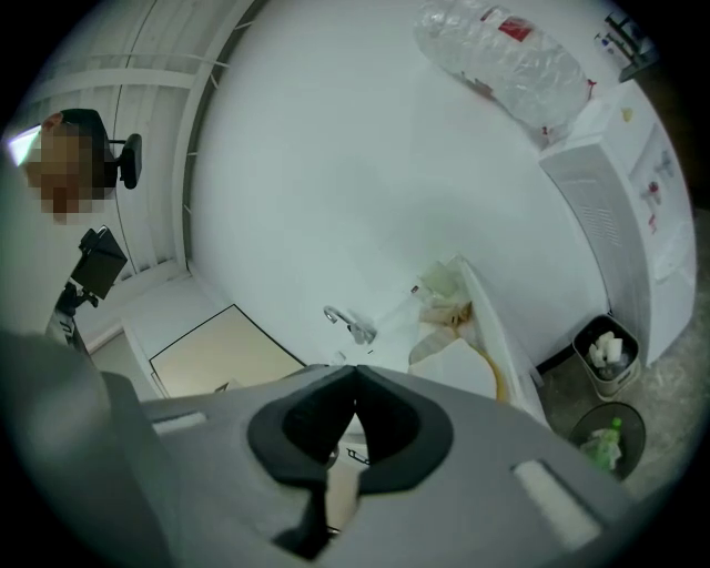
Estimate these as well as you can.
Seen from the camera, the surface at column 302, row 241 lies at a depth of 29 in.
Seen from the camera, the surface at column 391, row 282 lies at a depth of 26 in.
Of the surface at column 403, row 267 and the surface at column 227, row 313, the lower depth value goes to the surface at column 403, row 267.
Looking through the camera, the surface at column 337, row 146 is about 20 in away.
